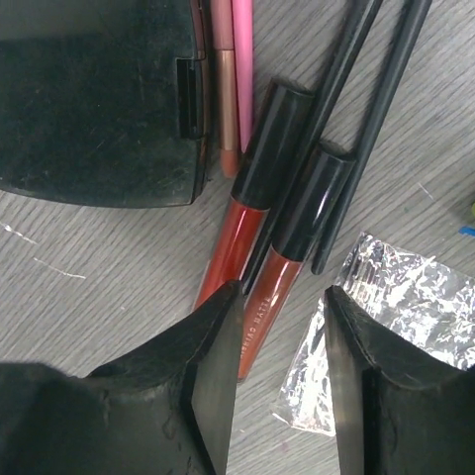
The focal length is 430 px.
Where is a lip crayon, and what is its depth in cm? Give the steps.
Position in the image: (309, 205)
Opposite edges: (267, 254), (299, 270)
Apparent size = sqrt((299 - 267)^2 + (270 - 254)^2) = 36 px
Real size: about 1.2 cm
Depth = focal length * real size / apparent size = 430 * 1.2 / 36 = 14.3 cm
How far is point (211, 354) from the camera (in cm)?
8.7
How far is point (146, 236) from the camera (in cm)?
15.7
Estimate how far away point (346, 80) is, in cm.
12.4
